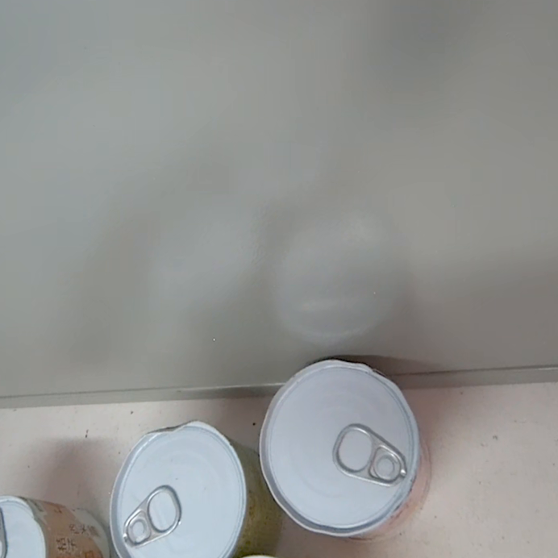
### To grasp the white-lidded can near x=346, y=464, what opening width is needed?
7.4 cm or so.

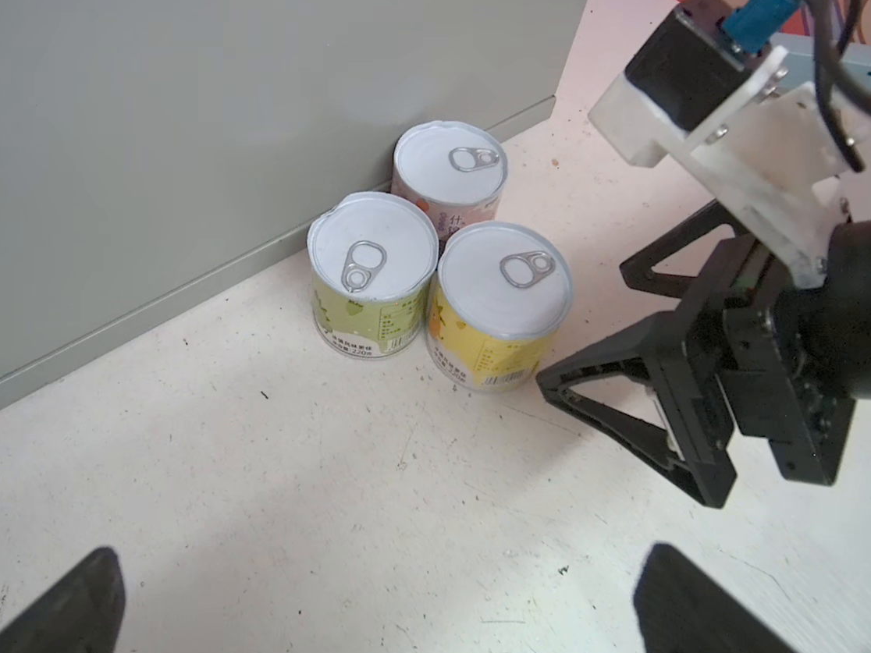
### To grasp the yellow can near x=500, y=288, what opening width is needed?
6.8 cm or so.

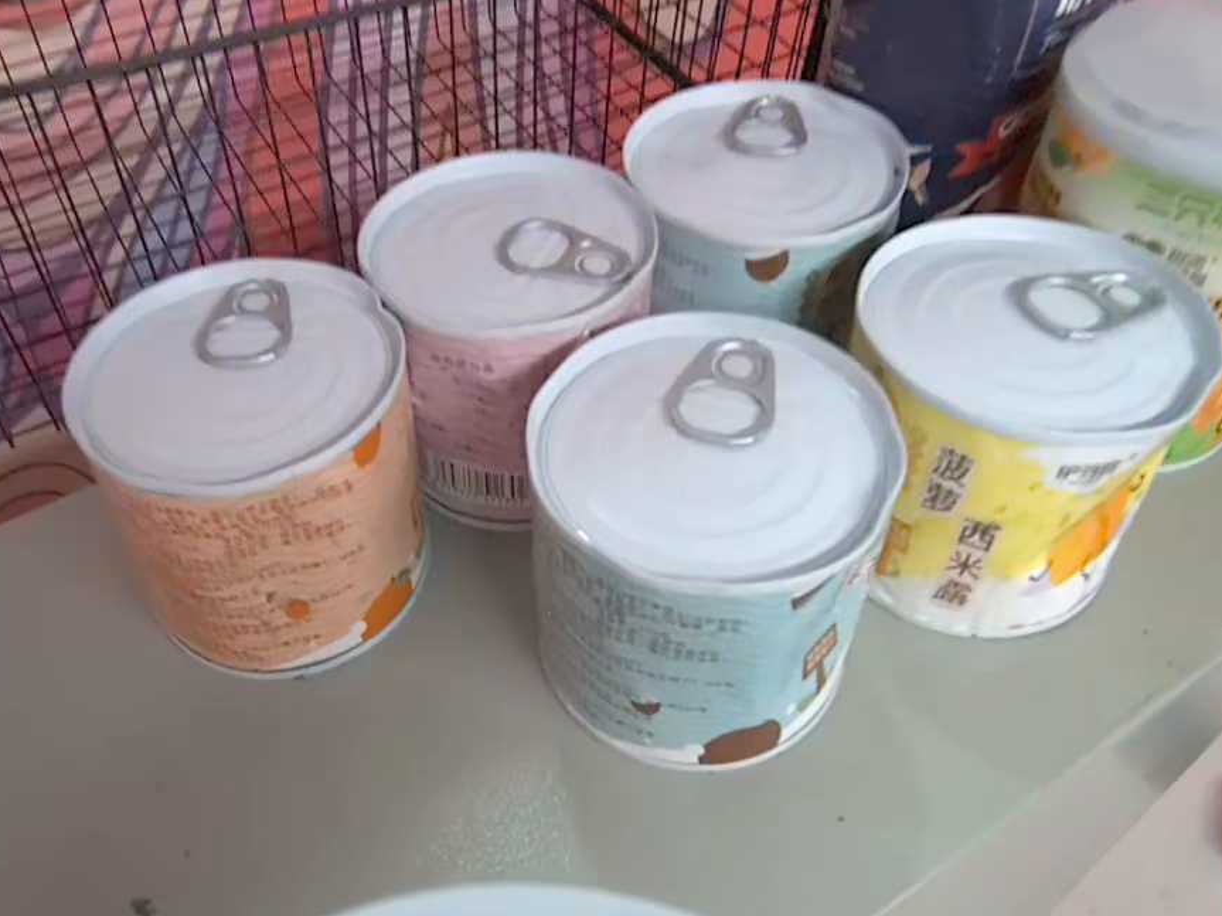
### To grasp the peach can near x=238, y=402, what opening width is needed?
6.6 cm or so.

